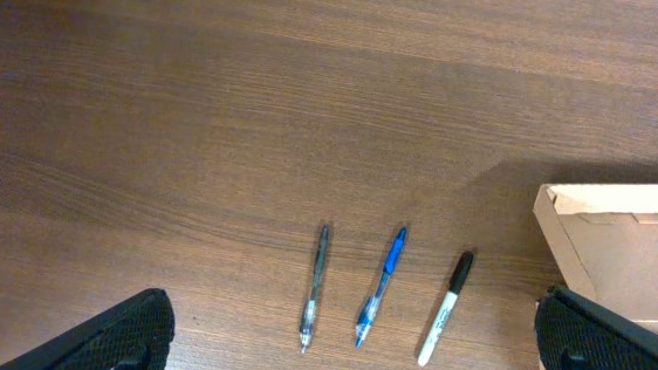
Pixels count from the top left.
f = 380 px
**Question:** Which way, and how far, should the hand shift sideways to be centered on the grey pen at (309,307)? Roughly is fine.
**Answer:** From here, 6 centimeters left.

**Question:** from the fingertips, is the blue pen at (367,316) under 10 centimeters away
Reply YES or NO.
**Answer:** NO

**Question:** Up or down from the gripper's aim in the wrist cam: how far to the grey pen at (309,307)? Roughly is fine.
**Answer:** 26 centimeters down in the wrist view.

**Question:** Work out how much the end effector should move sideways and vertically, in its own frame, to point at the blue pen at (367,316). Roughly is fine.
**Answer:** The gripper should go 1 centimeter right and 26 centimeters down.

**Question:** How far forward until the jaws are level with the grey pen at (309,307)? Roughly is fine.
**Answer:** It's 25 centimeters.

